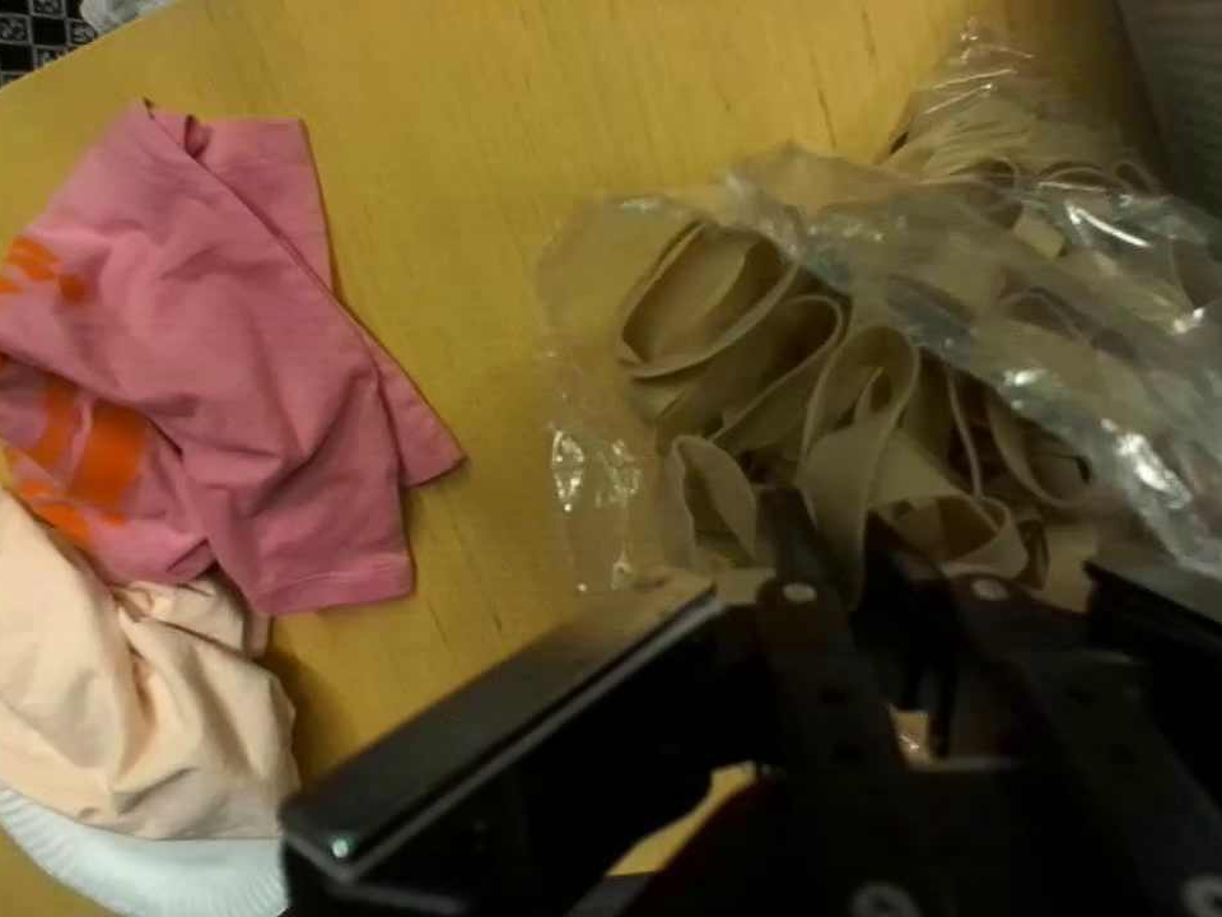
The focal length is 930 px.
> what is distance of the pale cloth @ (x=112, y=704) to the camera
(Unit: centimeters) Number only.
41.3
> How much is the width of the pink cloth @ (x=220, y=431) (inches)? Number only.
6.4
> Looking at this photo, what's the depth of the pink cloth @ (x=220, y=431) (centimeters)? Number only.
36.7
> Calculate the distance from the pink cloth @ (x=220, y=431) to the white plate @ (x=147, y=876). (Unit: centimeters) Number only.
35.3
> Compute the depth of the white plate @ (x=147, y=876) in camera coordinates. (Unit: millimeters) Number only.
561
